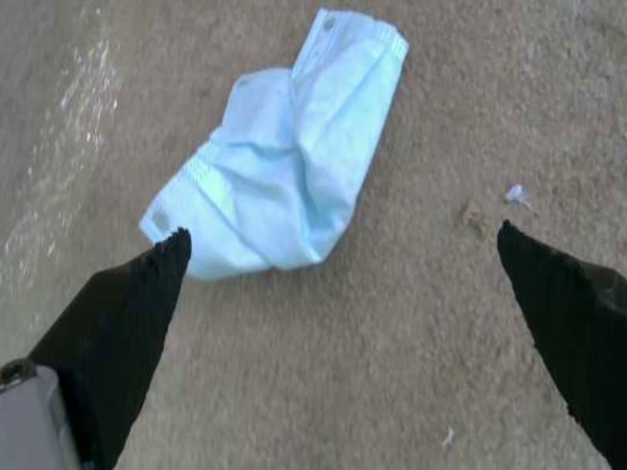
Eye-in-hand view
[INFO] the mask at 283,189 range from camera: 16.8 cm
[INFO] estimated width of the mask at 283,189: 7.8 cm
